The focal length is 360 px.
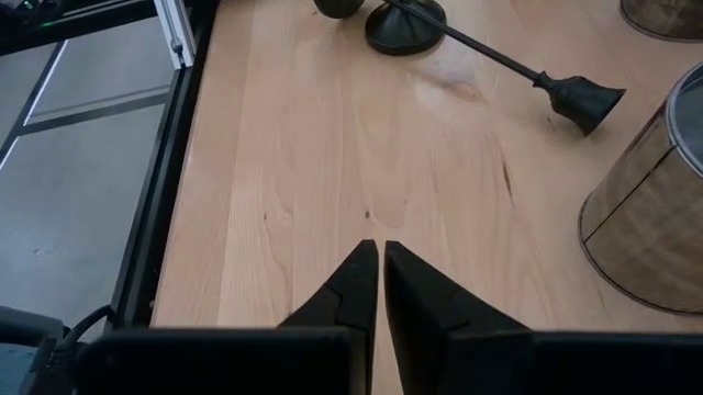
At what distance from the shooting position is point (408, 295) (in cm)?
7.8

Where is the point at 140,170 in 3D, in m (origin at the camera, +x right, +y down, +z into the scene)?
(-0.697, -0.085, 1.177)

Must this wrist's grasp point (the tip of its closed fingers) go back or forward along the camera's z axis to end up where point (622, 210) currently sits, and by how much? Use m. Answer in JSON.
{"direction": "forward", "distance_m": 0.041}

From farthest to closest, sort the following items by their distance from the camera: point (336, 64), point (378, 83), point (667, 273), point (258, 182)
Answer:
point (336, 64) → point (378, 83) → point (258, 182) → point (667, 273)

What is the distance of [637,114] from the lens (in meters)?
0.220

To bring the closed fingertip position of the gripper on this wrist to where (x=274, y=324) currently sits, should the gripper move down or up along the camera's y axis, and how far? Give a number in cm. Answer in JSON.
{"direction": "down", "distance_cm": 5.5}

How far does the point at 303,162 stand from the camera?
0.257m

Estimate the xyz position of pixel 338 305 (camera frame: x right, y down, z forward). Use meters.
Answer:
(-0.002, 0.020, 0.066)

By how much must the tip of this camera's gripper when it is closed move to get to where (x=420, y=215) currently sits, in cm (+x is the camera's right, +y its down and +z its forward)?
(3.2, -0.7, 10.9)

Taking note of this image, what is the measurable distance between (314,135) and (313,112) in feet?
0.077

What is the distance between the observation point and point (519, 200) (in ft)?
0.686

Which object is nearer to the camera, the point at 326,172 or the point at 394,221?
the point at 394,221

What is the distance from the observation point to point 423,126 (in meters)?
0.250

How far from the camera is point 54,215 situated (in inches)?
46.56

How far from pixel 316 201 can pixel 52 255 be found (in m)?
1.259

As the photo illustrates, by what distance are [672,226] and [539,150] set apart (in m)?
0.101

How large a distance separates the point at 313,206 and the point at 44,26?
16.95 inches

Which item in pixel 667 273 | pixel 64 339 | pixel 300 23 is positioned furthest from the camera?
pixel 300 23

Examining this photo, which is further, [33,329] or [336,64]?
[336,64]

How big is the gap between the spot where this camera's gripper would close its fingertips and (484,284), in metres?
0.106

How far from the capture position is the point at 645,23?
247 mm

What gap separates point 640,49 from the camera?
0.800 feet

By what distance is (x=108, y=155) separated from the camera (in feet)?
4.117

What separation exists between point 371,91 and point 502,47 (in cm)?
10.5

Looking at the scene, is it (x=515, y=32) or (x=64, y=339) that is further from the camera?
(x=515, y=32)

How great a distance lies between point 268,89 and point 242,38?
0.281 ft

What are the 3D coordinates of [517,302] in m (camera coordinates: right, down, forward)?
(0.086, 0.055, 0.183)
